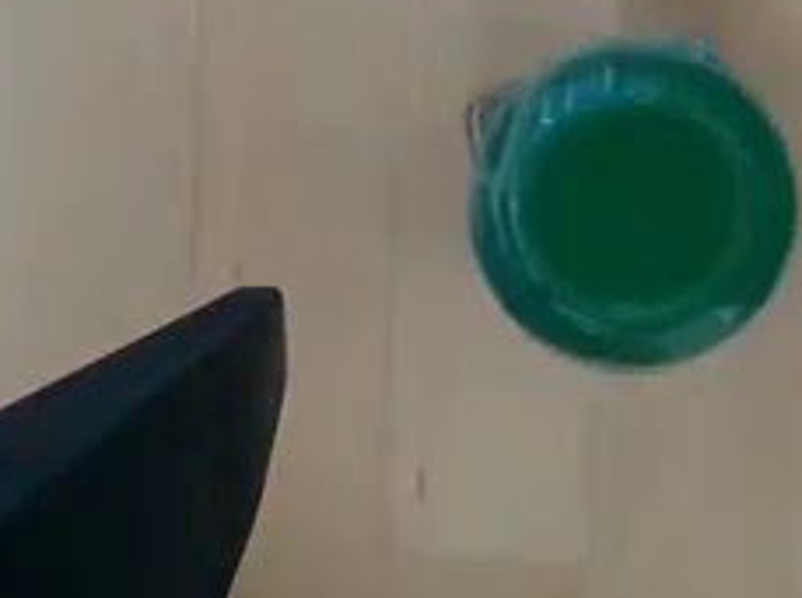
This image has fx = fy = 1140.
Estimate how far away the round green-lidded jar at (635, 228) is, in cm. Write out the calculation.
Physical size ≈ 4.4 cm
Edges: (629, 43), (640, 364)
Apparent size = √((640 − 629)² + (364 − 43)²) = 321 px
Depth = focal length × physical size ÷ apparent size = 1140 × 4.4 ÷ 321 = 15.6 cm
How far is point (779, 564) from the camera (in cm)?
26.3
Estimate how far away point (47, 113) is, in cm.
26.1
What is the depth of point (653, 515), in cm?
26.3
